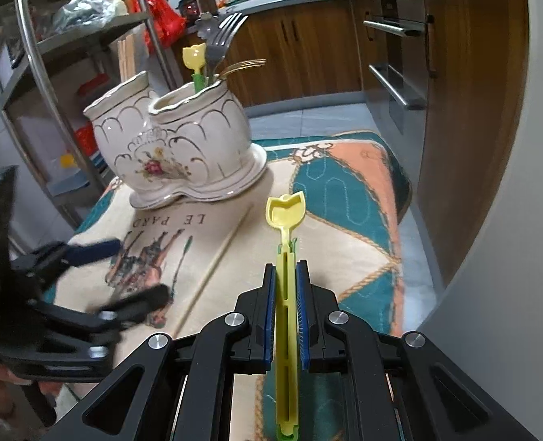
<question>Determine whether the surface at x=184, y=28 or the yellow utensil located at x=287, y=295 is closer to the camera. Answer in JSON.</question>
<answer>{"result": "yellow utensil located at x=287, y=295"}</answer>
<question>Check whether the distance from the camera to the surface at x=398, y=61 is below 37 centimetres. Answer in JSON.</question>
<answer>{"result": false}</answer>
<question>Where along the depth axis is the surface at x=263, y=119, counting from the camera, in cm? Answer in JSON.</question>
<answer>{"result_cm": 161.4}</answer>
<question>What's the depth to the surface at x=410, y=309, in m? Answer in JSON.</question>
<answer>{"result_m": 0.586}</answer>
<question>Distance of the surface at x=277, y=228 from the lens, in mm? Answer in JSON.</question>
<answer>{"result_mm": 141}</answer>
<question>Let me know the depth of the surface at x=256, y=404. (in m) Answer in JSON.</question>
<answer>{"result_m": 0.121}</answer>
